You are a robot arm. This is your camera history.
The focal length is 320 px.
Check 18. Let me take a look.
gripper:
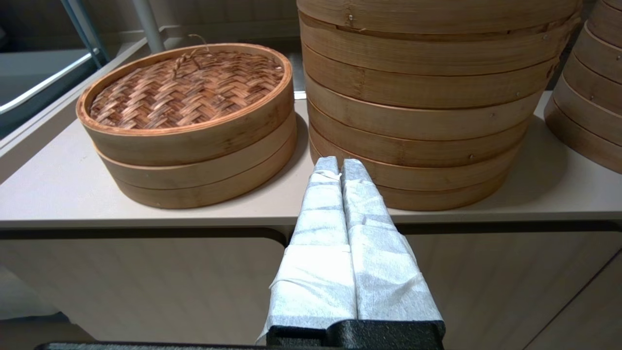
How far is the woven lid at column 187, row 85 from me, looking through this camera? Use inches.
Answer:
16.0
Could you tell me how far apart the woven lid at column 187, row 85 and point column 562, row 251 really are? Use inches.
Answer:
20.0
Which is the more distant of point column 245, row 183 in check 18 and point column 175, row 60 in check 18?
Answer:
point column 175, row 60 in check 18
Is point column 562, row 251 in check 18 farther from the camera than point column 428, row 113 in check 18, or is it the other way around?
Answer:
point column 562, row 251 in check 18
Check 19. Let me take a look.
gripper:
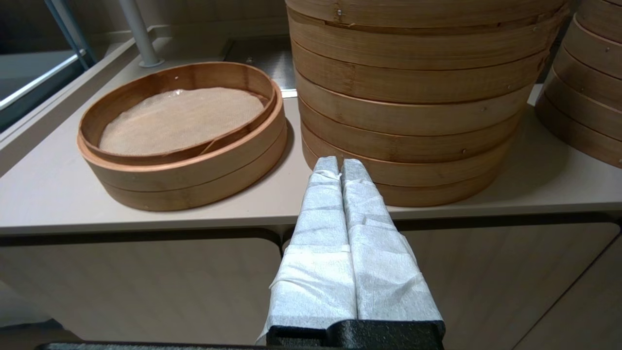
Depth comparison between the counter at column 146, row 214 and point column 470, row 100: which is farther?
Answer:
counter at column 146, row 214
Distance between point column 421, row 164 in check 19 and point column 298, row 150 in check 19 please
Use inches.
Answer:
7.0
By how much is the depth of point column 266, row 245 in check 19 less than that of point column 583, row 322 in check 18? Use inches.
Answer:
4.3
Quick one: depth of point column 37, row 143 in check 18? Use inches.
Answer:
19.5
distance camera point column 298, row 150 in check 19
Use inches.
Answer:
17.3
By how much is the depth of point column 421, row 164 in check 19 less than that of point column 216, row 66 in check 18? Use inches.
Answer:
5.0
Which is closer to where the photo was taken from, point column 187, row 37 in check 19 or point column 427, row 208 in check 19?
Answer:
point column 427, row 208 in check 19
